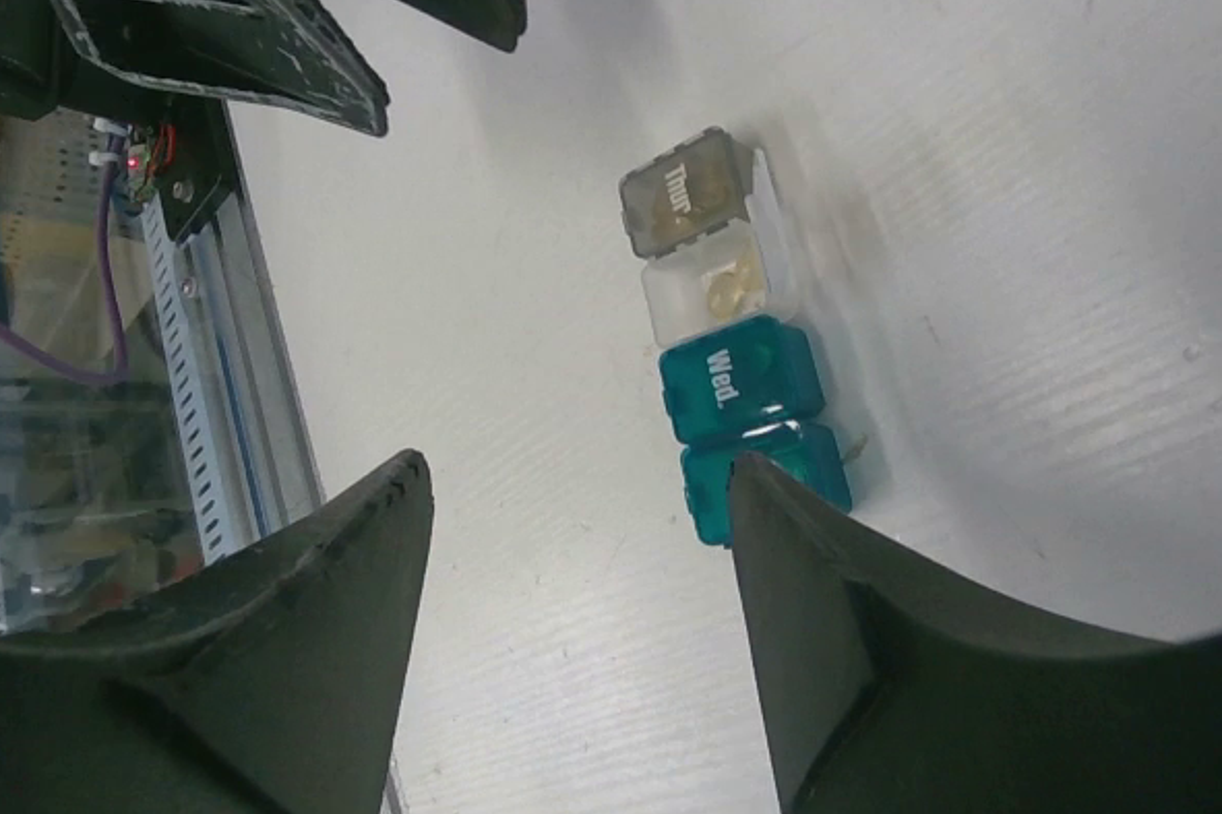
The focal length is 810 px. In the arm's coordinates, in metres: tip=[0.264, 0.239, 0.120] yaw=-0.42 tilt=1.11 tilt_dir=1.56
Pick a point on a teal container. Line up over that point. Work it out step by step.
Teal container: at (803, 449)
Spot straight below the gripper: (808, 460)
Gap right in the image ≈ 0.008 m
Gap up in the image ≈ 0.004 m
Image right, in the arm's axes = (cos(yaw), sin(yaw)) = (cos(-0.42), sin(-0.42)) = (0.913, -0.408)
Image up, in the arm's axes = (-sin(yaw), cos(yaw)) = (0.408, 0.913)
Move = gap right · image right + gap up · image up = 0.008 · (0.913, -0.408) + 0.004 · (0.408, 0.913) = (0.009, 0.000) m
Goal = tip + move = (0.264, 0.239) + (0.009, 0.000) = (0.273, 0.239) m
Distance to move = √(0.009² + 0.000²) = 0.009 m
Lined up before moving (within 0.02 m)? 0.009 < 0.02, so yes
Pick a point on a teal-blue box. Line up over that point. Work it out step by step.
Teal-blue box: at (739, 379)
Spot straight below the gripper: (808, 460)
Gap right in the image ≈ -0.009 m
Gap up in the image ≈ 0.023 m
Image right, in the arm's axes = (cos(yaw), sin(yaw)) = (cos(-0.42), sin(-0.42)) = (0.913, -0.408)
Image up, in the arm's axes = (-sin(yaw), cos(yaw)) = (0.408, 0.913)
Move = gap right · image right + gap up · image up = -0.009 · (0.913, -0.408) + 0.023 · (0.408, 0.913) = (0.001, 0.025) m
Goal = tip + move = (0.264, 0.239) + (0.001, 0.025) = (0.265, 0.264) m
Distance to move = √(0.001² + 0.025²) = 0.025 m
Lined up before moving (within 0.02 m)? 0.025 ≥ 0.02, so no
